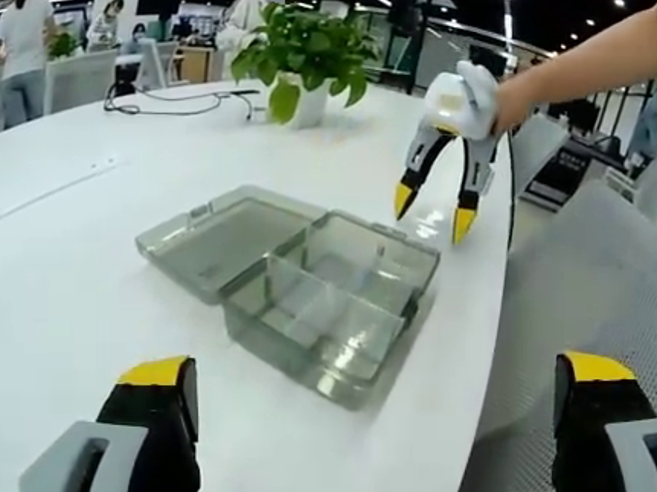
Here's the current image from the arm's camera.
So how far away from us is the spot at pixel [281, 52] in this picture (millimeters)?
609 millimeters
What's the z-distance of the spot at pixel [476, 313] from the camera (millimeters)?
291 millimeters
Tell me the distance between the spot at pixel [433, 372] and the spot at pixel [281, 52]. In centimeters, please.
67.2 centimeters
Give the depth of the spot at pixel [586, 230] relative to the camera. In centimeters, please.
26.0 centimeters
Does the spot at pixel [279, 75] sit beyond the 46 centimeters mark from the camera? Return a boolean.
true
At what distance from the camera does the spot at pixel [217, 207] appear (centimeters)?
33.5 centimeters
